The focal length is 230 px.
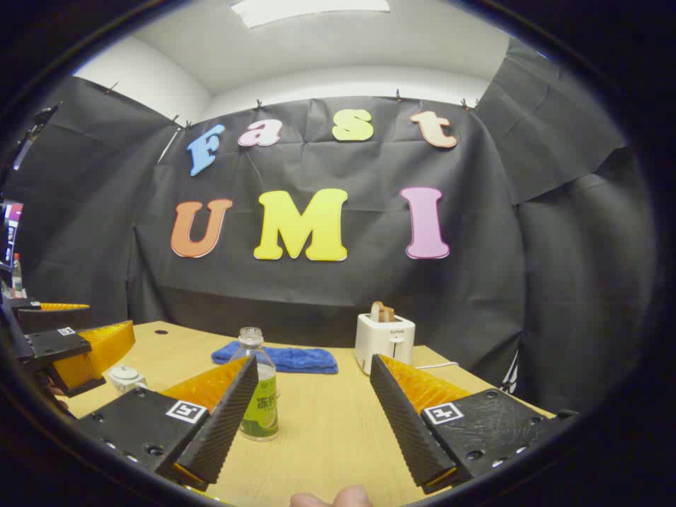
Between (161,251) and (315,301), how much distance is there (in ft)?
2.693

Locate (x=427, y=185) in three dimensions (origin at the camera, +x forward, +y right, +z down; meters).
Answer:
(0.817, 0.362, -0.306)

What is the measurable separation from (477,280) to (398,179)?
53.7cm

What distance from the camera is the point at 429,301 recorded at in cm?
73.5

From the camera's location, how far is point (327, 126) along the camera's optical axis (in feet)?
3.301

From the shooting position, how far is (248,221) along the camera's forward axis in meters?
0.873

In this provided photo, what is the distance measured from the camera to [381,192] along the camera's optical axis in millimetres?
848

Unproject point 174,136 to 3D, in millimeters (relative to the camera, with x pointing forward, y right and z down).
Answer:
(1163, -1222, -1047)

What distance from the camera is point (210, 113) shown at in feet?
4.473

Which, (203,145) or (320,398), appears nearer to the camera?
(320,398)

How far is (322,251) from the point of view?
31.70 inches

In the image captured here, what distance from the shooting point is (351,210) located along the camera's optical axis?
83.6cm

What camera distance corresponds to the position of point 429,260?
752 millimetres

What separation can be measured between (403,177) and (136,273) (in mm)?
1412

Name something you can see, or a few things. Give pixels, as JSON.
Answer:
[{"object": "water bottle", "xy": [257, 394]}]

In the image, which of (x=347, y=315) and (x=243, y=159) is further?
(x=243, y=159)

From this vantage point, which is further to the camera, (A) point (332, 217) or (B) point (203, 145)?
(B) point (203, 145)

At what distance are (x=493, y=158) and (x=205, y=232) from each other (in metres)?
1.391
